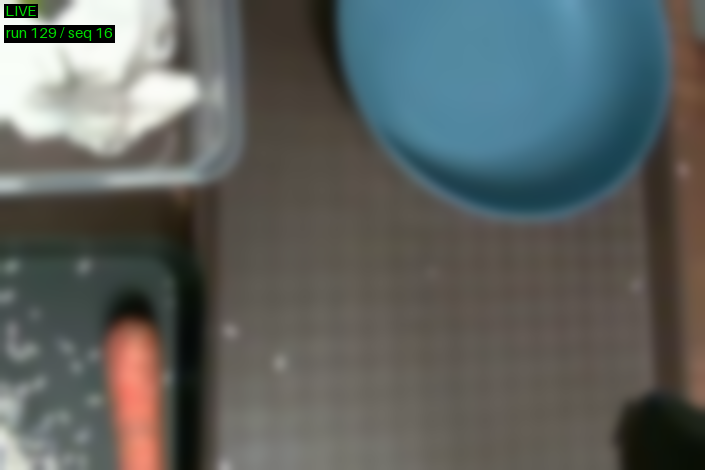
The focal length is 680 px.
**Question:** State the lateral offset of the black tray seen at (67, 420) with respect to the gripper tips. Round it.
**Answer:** Left: 0.12 m

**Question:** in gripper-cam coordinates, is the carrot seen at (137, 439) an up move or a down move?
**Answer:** Down

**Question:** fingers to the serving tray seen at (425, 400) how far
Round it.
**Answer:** 0.31 m

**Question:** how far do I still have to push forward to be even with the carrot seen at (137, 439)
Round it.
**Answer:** 0.17 m

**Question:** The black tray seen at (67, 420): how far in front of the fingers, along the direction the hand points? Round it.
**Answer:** 0.18 m

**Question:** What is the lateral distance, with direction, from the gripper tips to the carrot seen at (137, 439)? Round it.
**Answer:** Left: 0.08 m

